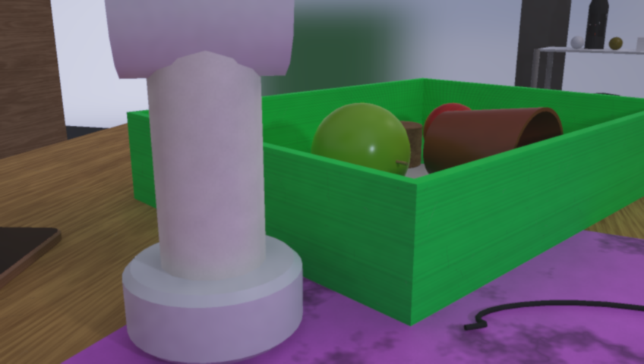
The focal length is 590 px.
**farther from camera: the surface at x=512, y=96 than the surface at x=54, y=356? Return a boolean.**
True

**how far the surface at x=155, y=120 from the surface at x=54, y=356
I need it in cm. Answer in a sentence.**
distance from the surface at x=155, y=120 to the surface at x=54, y=356 is roughly 12.0cm

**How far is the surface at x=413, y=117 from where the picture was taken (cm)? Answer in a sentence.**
The estimated depth of the surface at x=413, y=117 from the camera is 74.5cm.

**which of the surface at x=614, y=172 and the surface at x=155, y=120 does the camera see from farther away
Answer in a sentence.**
Seen from the camera, of the surface at x=614, y=172 and the surface at x=155, y=120 the further one is the surface at x=614, y=172.

